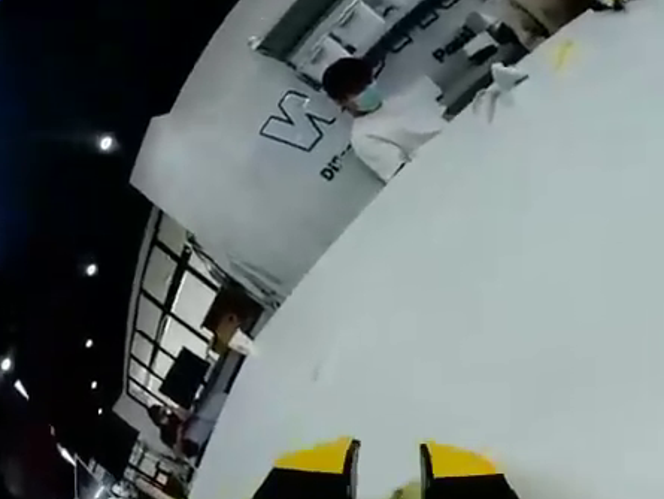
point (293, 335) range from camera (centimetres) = 43.6
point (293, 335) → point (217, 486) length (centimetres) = 25.0
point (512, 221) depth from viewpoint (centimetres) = 20.0
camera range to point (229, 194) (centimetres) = 226.5
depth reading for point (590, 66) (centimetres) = 24.3
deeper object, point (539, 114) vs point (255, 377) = point (255, 377)
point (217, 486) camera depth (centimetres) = 32.0
